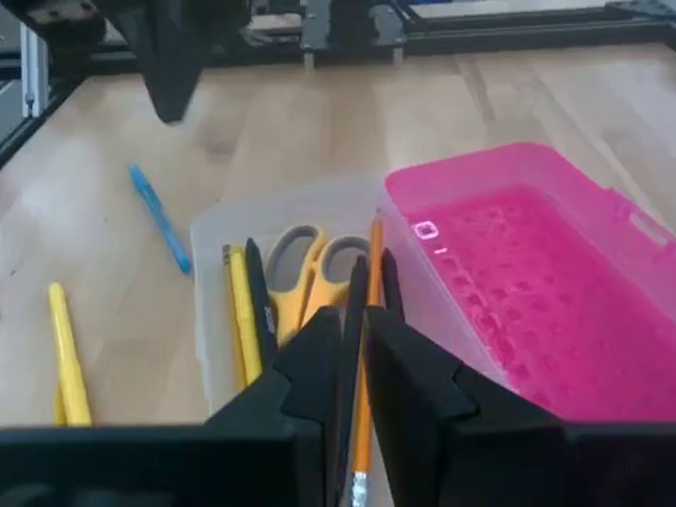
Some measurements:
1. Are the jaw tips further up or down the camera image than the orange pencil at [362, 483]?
up
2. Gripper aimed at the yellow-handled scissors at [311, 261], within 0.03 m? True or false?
false
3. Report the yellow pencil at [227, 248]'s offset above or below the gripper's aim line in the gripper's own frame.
0.054 m down
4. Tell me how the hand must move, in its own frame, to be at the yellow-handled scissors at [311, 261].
0.013 m left, 0.057 m down, 0.186 m forward
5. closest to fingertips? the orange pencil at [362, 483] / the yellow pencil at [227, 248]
the orange pencil
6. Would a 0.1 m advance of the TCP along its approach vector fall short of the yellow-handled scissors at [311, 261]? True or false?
true
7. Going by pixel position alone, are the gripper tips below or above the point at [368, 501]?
above
